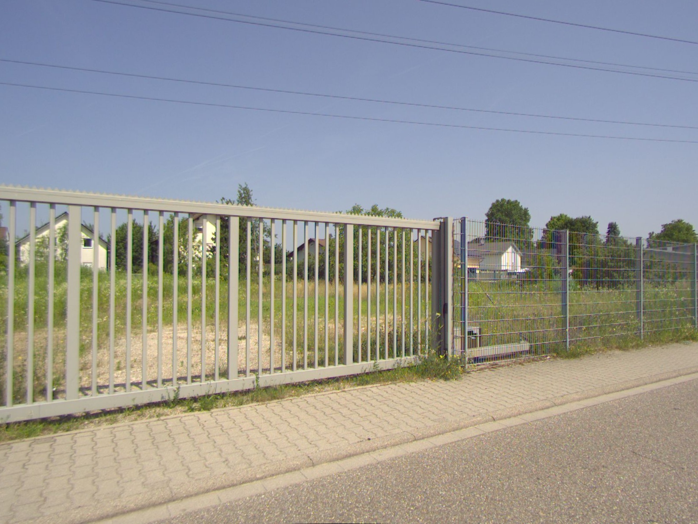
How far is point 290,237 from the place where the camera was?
5.13m

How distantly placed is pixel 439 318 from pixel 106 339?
6.61 metres

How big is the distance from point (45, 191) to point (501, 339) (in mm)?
6410

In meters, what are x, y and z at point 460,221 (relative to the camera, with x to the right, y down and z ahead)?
(1.59, -0.56, 6.17)

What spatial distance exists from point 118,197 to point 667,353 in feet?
28.3

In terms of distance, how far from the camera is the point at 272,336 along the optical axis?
9.12 meters

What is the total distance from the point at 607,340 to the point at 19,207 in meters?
9.10

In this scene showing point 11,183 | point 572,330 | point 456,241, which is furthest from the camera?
point 572,330

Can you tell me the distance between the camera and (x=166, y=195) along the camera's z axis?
4348mm

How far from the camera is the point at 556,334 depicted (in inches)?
291

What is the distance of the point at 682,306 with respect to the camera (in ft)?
32.7

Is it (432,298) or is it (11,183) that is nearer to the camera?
(11,183)

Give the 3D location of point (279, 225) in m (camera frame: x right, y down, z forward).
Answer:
(-0.82, -0.41, 5.02)

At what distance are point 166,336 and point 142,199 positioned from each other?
5.79 metres

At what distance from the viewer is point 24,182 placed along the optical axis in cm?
372

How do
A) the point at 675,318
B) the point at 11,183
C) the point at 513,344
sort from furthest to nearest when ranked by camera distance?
1. the point at 675,318
2. the point at 513,344
3. the point at 11,183

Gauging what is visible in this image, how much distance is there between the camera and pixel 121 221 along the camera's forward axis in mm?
4153

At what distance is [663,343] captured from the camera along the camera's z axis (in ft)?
27.1

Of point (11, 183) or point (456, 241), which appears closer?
point (11, 183)

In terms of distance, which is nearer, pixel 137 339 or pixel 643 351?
pixel 643 351

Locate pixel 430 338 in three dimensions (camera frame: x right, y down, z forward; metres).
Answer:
(1.17, 1.04, 6.14)

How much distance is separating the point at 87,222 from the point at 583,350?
749cm

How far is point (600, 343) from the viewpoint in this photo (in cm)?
792
